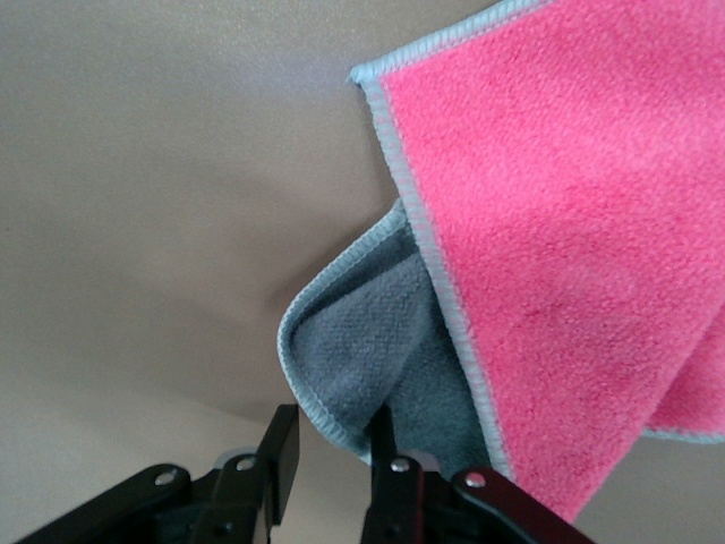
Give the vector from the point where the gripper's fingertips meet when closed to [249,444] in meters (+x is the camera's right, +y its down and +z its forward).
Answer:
(-0.035, 0.008, 0.009)

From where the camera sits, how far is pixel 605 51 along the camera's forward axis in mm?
127

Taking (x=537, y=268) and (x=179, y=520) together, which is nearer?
(x=179, y=520)

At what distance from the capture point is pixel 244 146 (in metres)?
0.14

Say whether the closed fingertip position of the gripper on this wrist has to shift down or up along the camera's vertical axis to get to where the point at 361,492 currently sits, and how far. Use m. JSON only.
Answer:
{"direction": "down", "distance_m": 0.029}

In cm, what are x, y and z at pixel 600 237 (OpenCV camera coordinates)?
(7.2, -1.1, 13.3)

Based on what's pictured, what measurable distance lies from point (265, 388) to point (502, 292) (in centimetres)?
9.3

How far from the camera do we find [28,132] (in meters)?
0.14

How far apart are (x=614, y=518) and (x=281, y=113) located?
0.20 m

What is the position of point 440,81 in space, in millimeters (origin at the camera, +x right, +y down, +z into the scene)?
(23, -59, 134)

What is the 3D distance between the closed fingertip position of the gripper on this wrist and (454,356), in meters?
0.06

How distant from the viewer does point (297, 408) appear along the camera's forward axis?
163 millimetres

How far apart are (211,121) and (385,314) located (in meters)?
0.08

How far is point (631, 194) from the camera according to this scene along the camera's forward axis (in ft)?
0.43

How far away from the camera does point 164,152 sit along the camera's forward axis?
0.14 m

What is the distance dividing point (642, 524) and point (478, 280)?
13.4 centimetres

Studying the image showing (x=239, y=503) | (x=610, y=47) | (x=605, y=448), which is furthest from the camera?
(x=605, y=448)

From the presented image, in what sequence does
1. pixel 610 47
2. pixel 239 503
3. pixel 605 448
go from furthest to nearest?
pixel 605 448 > pixel 610 47 > pixel 239 503

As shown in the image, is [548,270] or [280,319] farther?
[280,319]

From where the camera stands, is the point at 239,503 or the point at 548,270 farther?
the point at 548,270

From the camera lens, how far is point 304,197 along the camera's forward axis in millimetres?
146

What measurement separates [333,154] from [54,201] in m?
0.10

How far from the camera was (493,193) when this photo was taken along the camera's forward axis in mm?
135

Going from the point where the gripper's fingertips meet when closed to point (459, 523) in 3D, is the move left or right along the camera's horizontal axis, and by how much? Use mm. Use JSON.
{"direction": "right", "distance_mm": 33}

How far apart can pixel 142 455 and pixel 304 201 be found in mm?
123

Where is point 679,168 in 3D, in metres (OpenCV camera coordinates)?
(0.092, -0.031, 0.127)

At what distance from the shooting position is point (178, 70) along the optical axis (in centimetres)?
13.6
